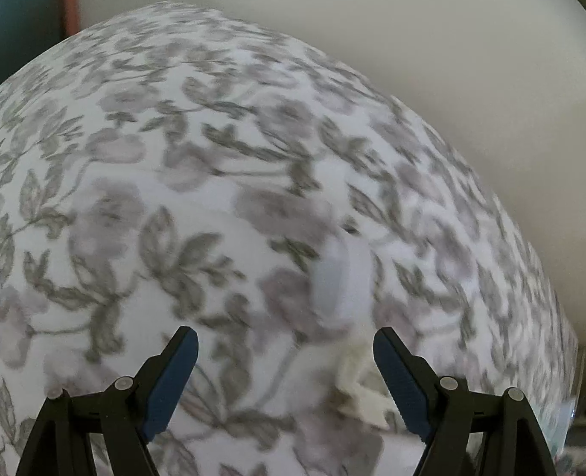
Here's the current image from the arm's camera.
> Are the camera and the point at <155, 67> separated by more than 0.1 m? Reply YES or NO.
YES.
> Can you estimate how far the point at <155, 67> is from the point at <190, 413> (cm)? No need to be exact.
35 cm.
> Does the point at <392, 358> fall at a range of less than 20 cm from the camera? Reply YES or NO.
YES.
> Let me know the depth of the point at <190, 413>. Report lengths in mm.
121 mm.
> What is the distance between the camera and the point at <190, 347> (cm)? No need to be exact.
10 cm.
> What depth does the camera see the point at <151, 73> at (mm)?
230 mm.
